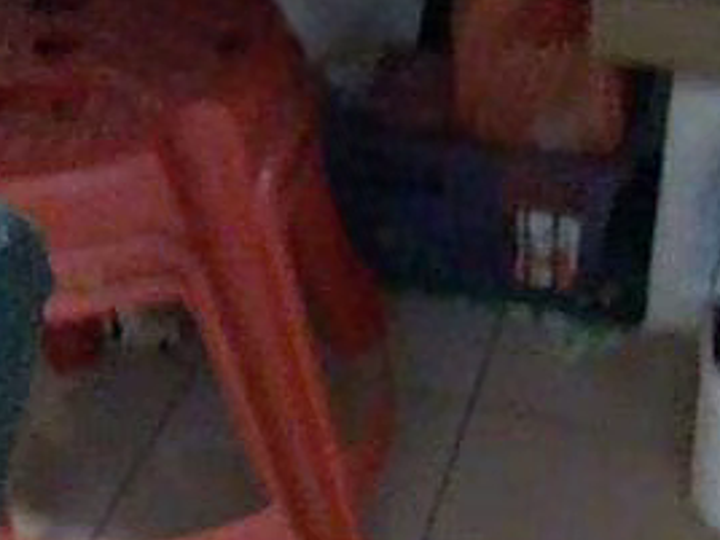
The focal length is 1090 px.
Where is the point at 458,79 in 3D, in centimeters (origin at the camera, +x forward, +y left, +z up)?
(99.1, -8.9, 17.5)

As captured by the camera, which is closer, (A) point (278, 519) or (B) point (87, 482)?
(A) point (278, 519)

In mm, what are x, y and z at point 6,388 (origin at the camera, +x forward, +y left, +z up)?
(90, 29, -10)

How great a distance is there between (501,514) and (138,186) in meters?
0.471

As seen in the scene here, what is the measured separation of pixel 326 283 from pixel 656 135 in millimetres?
319

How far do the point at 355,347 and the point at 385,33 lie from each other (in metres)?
0.339

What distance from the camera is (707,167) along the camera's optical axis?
2.942 feet

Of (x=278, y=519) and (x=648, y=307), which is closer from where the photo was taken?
(x=278, y=519)

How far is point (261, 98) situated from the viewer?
2.142ft

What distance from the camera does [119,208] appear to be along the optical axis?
0.617 m

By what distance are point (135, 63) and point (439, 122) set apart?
0.415m

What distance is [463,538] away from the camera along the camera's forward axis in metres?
0.920

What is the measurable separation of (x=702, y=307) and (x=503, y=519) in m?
0.270

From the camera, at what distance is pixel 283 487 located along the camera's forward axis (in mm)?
778

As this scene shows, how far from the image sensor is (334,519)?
835 millimetres

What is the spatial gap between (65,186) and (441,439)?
0.493 m

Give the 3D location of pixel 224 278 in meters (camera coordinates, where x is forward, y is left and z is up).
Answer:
(0.671, 0.083, -0.004)

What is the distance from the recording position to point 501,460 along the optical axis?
966 mm

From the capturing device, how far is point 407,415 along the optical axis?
1.012 metres

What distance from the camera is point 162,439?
1.021m
